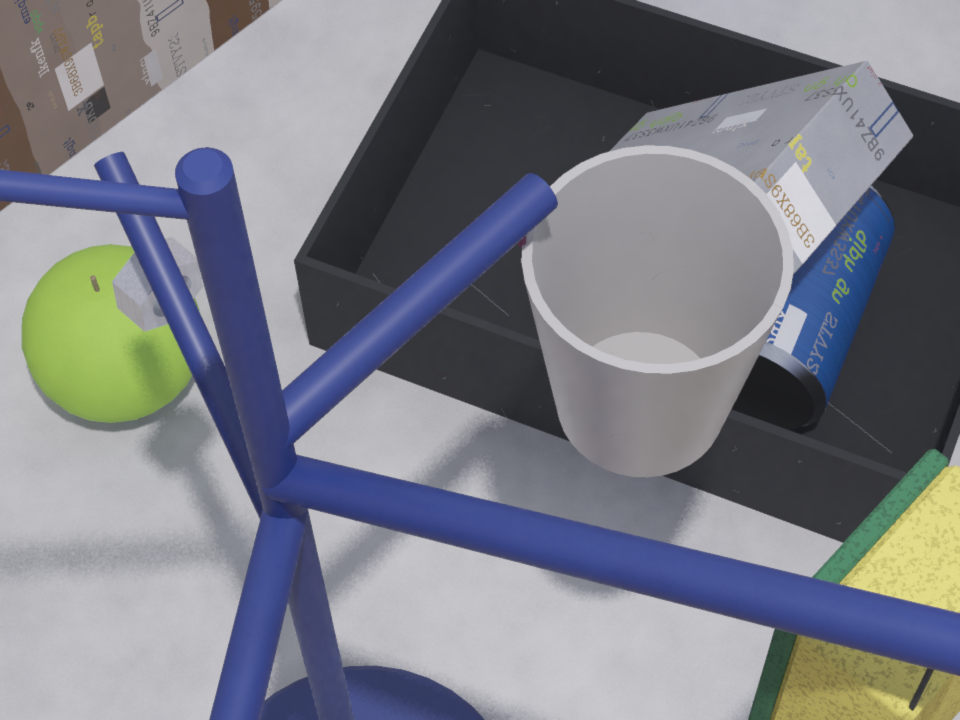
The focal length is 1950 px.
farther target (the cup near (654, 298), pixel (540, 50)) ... pixel (540, 50)
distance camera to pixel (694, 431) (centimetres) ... 59.6
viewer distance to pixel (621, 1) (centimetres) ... 95.1
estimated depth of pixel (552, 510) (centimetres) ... 89.7
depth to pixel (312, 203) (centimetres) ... 98.5
